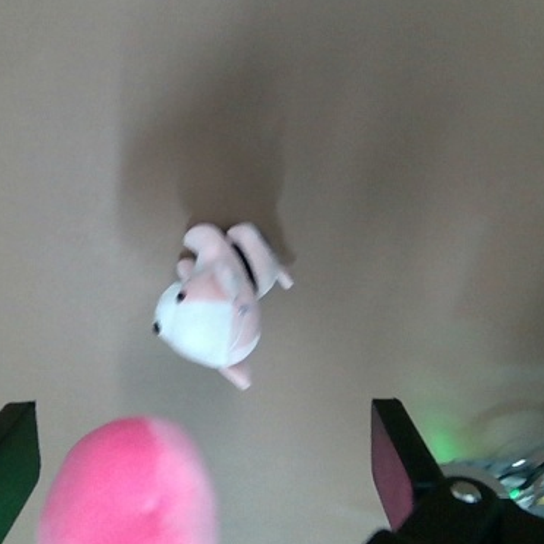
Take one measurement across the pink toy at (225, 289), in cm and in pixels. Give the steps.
Actual size ≈ 17.6 cm
Edges: (195, 361), (253, 225)
Apparent size = √((253 − 195)² + (361 − 225)²) = 148 px
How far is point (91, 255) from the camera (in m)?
0.717
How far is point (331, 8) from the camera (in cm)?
57.5
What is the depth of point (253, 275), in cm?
67.6
